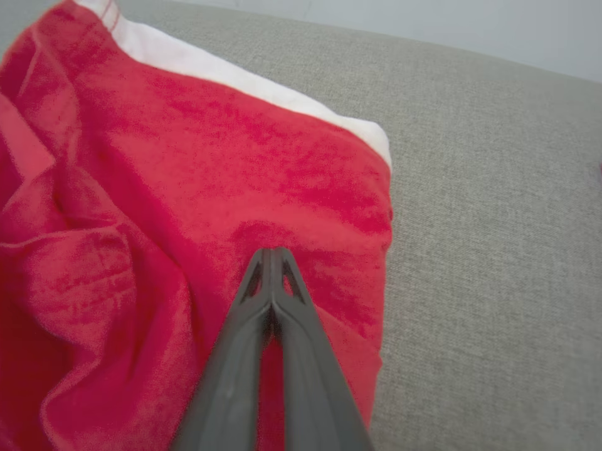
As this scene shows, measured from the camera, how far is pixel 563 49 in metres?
0.399

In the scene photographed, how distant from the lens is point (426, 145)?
19.2 cm

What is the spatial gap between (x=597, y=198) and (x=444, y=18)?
0.337m

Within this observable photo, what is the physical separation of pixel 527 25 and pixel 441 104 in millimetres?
297

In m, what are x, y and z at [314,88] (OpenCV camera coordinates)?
(0.009, -0.093, 0.217)

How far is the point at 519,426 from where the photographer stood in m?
0.116

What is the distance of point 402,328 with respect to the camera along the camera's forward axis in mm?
132

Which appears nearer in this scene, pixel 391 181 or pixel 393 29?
pixel 391 181

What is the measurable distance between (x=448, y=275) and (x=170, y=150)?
0.149 meters

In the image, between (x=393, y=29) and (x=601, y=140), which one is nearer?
(x=601, y=140)

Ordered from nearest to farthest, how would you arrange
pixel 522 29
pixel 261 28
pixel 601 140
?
pixel 601 140
pixel 261 28
pixel 522 29

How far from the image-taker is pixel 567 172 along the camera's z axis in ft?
0.624

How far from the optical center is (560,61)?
409 millimetres

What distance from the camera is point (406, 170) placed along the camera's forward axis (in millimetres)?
179

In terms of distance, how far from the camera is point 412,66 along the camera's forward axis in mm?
248

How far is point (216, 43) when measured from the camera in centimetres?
24.7

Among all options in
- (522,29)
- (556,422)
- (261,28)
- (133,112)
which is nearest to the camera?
(556,422)

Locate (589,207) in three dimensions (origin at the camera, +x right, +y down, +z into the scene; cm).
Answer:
(16.2, -1.0, 17.7)

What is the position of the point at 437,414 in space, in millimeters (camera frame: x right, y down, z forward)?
(54, 74, 116)

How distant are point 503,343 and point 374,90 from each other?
6.81 inches

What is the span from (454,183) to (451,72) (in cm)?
12.1

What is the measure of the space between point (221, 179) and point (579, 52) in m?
0.494

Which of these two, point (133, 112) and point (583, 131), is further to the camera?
point (583, 131)
